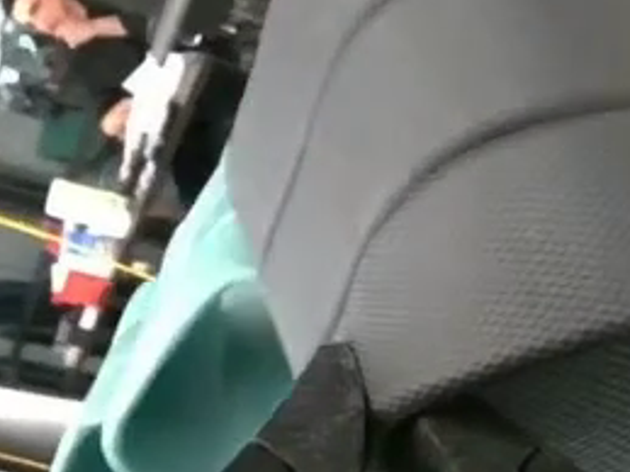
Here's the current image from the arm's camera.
Between the spot at column 436, row 441 and the spot at column 256, row 193, the object deeper in the scene is the spot at column 256, row 193.
Depth comparison of the spot at column 453, row 322 and the spot at column 105, row 312: the farther is the spot at column 105, row 312.
In the comparison between the spot at column 49, row 412 and the spot at column 366, row 234, the closer to the camera is the spot at column 366, row 234.
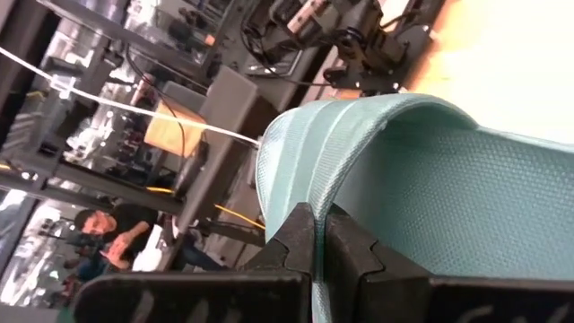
Between the spot at column 452, row 193 and the spot at column 56, row 240, the object deeper in the scene is the spot at column 56, row 240.
Depth comparison of the spot at column 501, row 153 and the spot at column 77, row 194: the farther is the spot at column 77, row 194.
In the comparison between the spot at column 340, row 170 and the spot at column 189, row 196, the closer to the camera is the spot at column 340, row 170.
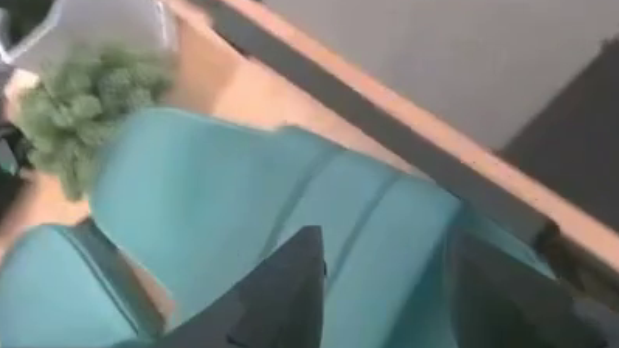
Between the spot at column 270, row 162 and the spot at column 129, row 97, the object deeper in the scene is the spot at column 129, row 97.
Depth comparison of the spot at column 475, row 97 and the spot at column 297, row 135: the farther is the spot at column 475, row 97.
In the comparison between the spot at column 501, row 258 and the spot at column 483, row 42, the closer to the camera is the spot at column 501, row 258.
